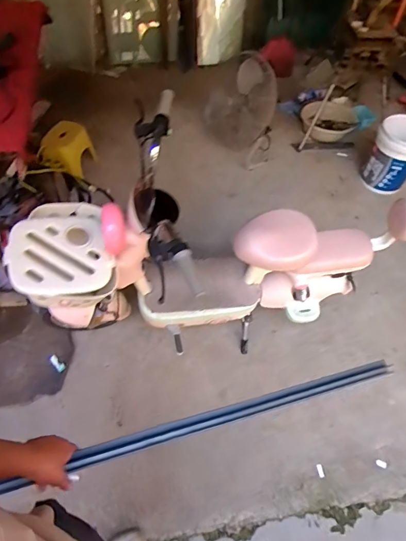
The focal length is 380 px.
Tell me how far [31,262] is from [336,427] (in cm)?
132.3

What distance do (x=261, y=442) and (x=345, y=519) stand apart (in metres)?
0.405

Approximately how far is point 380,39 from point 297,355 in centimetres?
189.2

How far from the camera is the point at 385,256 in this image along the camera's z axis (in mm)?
2096

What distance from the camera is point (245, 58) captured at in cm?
230.9

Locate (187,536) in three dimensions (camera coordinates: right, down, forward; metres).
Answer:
(-0.058, 0.973, 1.338)

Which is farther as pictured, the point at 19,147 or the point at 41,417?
the point at 41,417

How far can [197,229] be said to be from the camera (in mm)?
2104

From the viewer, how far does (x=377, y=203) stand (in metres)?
2.435

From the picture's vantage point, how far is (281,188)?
239.2cm

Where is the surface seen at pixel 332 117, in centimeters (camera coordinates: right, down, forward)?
(85.2, -101.0, 265.1)

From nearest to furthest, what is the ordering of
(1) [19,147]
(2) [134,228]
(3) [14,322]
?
(2) [134,228]
(1) [19,147]
(3) [14,322]

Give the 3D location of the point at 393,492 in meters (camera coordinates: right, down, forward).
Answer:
(0.726, 0.854, 1.473)

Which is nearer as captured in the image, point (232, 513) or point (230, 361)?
point (232, 513)

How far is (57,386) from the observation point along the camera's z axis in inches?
63.29

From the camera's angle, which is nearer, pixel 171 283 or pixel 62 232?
pixel 62 232

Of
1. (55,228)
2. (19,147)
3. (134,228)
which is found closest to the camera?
(134,228)

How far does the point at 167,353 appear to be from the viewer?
1.711 metres

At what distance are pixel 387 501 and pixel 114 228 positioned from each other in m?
1.430

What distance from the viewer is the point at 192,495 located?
4.502 ft

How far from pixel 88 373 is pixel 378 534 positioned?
4.231ft

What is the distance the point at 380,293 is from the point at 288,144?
48.31 inches

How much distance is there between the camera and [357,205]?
2409 mm
